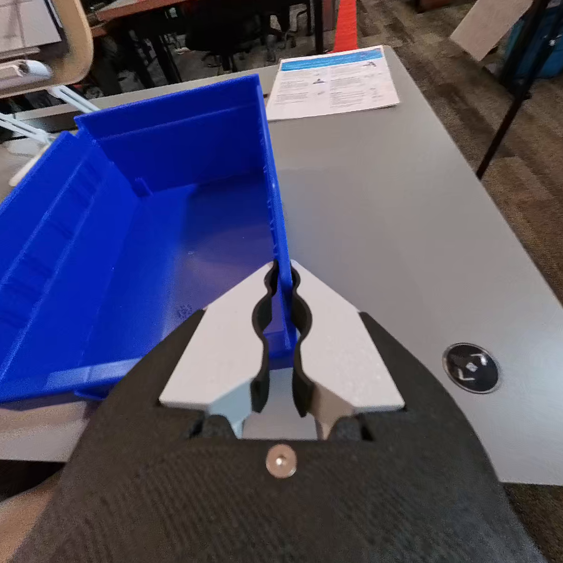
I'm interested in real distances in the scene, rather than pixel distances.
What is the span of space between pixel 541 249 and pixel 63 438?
1.47 meters

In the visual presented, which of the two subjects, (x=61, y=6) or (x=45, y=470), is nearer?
(x=45, y=470)

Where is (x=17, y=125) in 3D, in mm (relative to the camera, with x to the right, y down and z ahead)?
(-440, -261, 434)

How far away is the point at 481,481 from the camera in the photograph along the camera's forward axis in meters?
0.05

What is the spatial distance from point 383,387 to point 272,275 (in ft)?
0.23

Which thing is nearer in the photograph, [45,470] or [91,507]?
[91,507]

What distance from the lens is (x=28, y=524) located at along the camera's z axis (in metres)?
0.21

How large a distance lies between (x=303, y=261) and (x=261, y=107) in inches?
5.60

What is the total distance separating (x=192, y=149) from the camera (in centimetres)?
31.8

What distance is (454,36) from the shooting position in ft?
6.10

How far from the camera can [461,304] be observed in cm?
20.1

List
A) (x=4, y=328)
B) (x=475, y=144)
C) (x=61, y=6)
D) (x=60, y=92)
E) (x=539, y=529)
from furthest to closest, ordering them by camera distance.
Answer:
(x=475, y=144), (x=539, y=529), (x=60, y=92), (x=61, y=6), (x=4, y=328)

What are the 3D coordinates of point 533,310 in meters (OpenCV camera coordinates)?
(0.188, 0.022, 0.189)

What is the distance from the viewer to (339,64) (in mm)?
526

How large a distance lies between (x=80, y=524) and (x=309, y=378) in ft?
0.17

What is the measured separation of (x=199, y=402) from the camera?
64 mm

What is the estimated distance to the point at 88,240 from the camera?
0.26 metres
